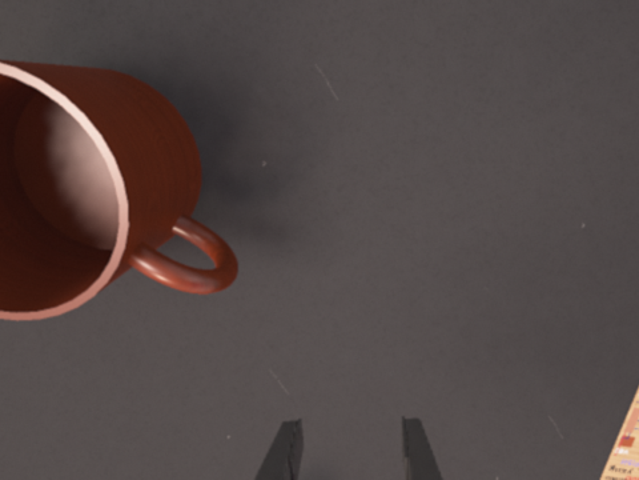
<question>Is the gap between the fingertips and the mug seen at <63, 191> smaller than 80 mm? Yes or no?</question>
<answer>no</answer>
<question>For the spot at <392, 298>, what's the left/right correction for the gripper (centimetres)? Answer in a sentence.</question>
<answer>For the fingers to line up with the spot at <392, 298>, the hand should shift 1.7 cm to the right.</answer>
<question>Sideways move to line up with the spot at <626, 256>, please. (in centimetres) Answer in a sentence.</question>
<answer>With respect to the gripper tips, the lateral displacement of the spot at <626, 256> is 14.1 cm to the right.</answer>
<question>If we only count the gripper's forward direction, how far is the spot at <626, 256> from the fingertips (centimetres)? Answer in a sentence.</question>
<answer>Depth-wise, along the approach, the spot at <626, 256> lies in front of the fingers by 10.4 cm.</answer>
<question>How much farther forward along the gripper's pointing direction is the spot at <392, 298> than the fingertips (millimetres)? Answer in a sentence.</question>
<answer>Along the gripper's pointing direction, the spot at <392, 298> lies ahead of the fingertips by 102 mm.</answer>
